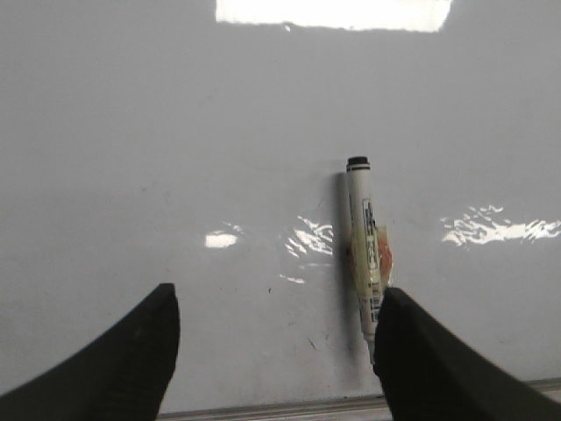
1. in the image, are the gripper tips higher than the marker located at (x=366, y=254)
no
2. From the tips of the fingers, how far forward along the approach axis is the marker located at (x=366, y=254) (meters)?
0.14
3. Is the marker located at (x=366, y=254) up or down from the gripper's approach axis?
down
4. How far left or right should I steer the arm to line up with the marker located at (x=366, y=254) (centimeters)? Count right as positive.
+6
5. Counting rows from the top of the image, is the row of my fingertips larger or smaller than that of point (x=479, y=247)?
larger
